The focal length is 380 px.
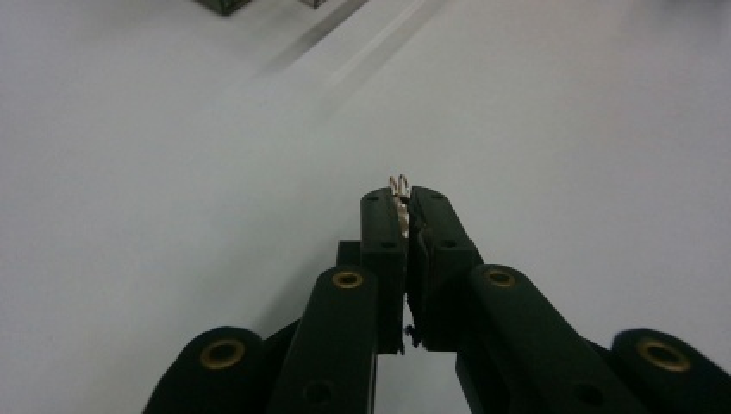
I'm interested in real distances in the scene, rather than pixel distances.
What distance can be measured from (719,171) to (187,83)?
10.82 inches

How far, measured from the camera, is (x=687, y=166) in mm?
186

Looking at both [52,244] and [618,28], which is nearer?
[52,244]

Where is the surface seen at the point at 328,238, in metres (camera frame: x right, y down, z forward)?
(-0.016, 0.013, 0.159)

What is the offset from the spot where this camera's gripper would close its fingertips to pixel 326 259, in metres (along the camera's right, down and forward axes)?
(-0.026, 0.014, 0.041)

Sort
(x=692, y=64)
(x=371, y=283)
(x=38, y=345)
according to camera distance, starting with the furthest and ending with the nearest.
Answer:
(x=692, y=64) → (x=38, y=345) → (x=371, y=283)

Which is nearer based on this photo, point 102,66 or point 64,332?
point 64,332

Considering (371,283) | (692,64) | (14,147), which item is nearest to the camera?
(371,283)

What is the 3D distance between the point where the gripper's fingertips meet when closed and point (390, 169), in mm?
68

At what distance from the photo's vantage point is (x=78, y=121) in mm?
181

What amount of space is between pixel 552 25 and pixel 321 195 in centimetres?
18.7

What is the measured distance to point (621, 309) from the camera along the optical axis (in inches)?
5.93

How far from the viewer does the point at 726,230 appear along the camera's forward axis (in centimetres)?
17.0

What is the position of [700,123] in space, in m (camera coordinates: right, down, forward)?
(0.180, -0.045, 0.200)

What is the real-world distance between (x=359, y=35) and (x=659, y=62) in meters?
0.180

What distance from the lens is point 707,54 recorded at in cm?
22.7

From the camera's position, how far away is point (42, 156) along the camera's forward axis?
172 mm

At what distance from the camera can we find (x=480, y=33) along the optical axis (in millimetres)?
226

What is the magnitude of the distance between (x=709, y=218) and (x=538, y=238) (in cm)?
8.5

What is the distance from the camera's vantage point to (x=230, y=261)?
15.3cm

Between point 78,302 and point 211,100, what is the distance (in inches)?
4.26

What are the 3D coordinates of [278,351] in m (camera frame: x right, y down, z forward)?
(-0.015, 0.025, 0.064)

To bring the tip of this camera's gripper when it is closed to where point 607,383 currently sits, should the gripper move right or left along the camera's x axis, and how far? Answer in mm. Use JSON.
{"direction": "right", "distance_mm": 23}

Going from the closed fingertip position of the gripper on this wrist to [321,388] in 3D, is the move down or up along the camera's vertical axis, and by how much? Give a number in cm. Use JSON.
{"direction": "down", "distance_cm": 1.7}

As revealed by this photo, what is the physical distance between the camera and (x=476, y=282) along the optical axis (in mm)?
72

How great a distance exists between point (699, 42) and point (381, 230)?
0.895ft

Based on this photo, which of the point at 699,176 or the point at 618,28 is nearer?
the point at 699,176
